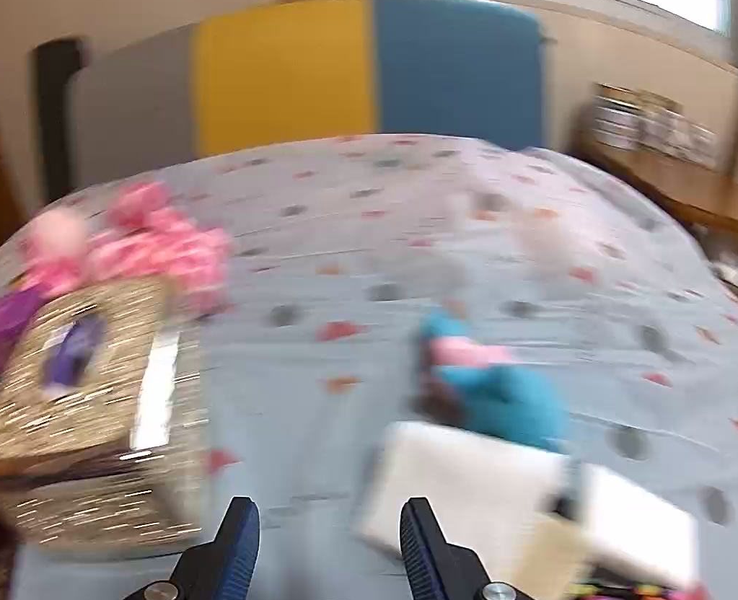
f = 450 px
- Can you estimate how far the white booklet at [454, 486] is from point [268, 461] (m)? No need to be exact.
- 0.13 m.
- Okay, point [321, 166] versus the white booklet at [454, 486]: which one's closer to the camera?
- The white booklet at [454, 486].
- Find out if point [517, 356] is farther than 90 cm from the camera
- Nope.
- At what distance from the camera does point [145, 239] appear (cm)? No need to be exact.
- 37 cm.
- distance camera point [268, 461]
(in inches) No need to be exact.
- 11 in.
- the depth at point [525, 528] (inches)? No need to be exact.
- 7 in.
